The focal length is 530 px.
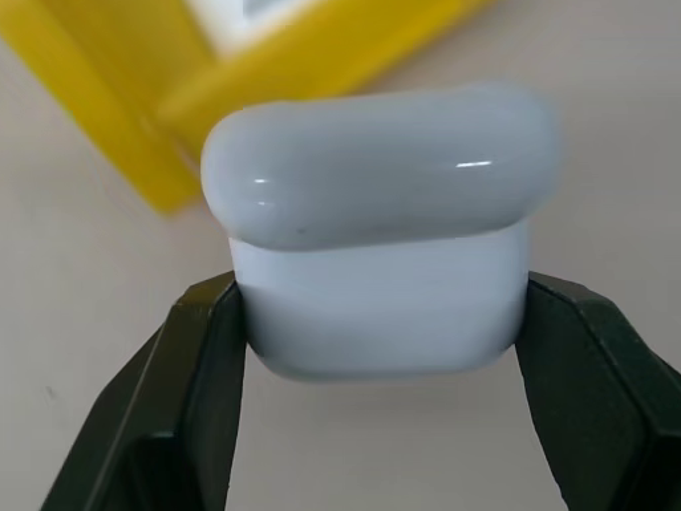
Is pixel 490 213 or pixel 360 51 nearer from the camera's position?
pixel 490 213

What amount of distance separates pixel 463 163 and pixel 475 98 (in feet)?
0.035

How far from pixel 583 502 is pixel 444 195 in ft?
0.153

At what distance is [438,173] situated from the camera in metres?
0.073

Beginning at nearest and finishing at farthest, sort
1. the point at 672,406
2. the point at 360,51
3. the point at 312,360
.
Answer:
1. the point at 672,406
2. the point at 312,360
3. the point at 360,51

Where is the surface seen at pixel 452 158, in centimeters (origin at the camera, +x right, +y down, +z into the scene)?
(1.5, -1.3, 7.3)

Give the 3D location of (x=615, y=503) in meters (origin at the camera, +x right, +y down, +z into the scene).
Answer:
(0.035, 0.032, 0.067)

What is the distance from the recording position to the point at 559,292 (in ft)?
0.270

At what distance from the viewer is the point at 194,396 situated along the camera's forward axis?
0.064 m

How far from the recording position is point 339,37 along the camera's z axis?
4.88 inches

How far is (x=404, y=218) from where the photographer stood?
7.5cm

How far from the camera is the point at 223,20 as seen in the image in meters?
0.138

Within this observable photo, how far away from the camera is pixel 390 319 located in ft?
0.280

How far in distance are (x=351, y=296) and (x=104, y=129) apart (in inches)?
2.49

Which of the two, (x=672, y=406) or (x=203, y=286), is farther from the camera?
(x=203, y=286)

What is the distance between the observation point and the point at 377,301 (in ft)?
0.277

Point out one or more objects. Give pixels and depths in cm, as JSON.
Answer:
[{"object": "white case", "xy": [382, 232], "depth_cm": 7.7}]
